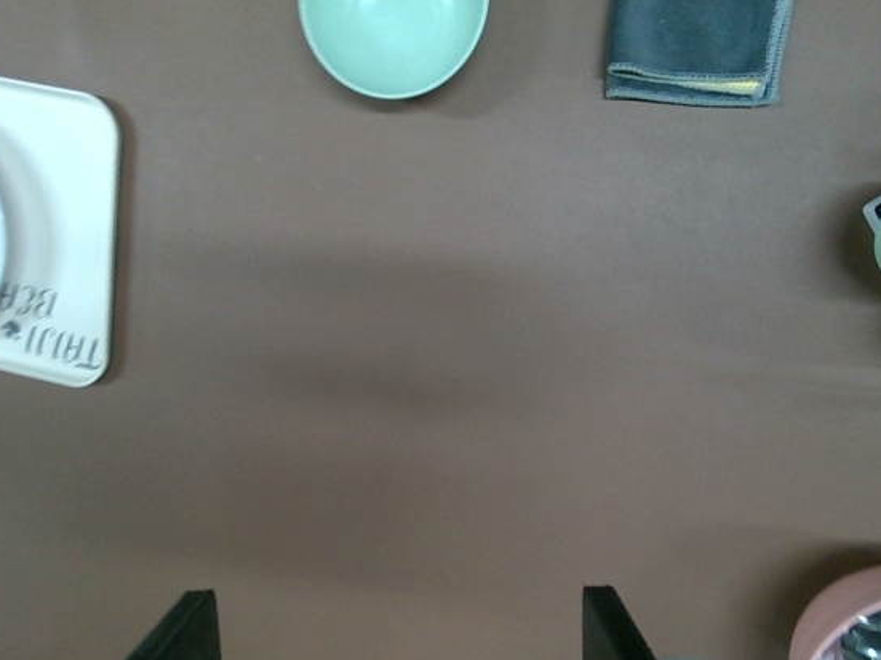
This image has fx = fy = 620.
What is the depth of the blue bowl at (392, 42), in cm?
45.8
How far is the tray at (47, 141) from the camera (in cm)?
56.5
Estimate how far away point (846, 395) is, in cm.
49.1
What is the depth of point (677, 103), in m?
0.46
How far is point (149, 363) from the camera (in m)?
0.58
